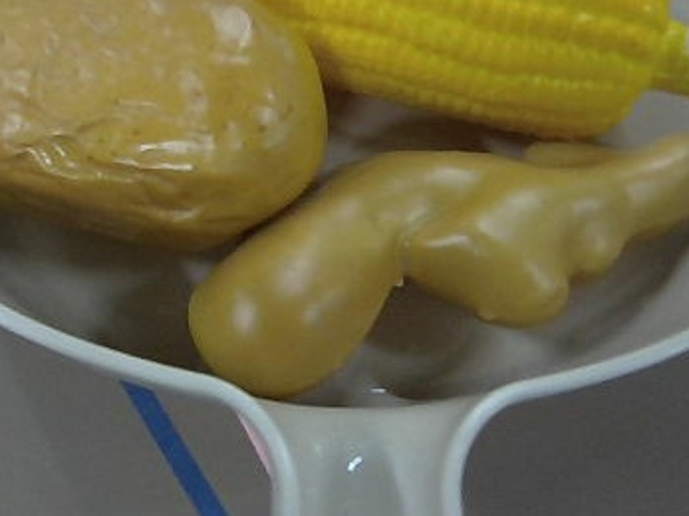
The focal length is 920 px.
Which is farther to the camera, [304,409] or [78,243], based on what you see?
[78,243]

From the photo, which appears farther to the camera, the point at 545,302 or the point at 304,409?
the point at 545,302

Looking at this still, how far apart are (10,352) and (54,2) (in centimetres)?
24.3

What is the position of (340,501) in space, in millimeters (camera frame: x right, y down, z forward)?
(-1, 39, 148)

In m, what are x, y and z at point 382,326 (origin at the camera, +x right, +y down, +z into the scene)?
(0.009, 0.016, 0.213)

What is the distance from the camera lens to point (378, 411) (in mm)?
156

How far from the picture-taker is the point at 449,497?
0.149 m

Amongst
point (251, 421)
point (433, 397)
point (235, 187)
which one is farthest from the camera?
point (433, 397)

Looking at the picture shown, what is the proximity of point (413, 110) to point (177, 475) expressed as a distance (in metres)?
0.222

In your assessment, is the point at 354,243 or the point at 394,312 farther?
the point at 394,312

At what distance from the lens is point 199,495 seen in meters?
0.384

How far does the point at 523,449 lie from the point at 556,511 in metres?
0.028

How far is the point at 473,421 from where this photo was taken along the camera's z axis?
155 millimetres

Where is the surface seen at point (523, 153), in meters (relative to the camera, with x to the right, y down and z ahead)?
(0.043, -0.025, 0.226)

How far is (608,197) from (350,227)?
58 millimetres

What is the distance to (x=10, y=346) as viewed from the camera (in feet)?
1.292

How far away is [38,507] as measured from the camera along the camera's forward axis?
378 mm

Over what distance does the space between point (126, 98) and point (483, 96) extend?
0.080 metres

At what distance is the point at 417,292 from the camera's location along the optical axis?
0.700 feet

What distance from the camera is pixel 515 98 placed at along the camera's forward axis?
20.9cm

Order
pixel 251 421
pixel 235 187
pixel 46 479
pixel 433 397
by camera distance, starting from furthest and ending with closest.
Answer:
pixel 46 479 → pixel 433 397 → pixel 235 187 → pixel 251 421

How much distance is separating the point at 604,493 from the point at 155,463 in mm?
188

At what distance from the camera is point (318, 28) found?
0.200 metres
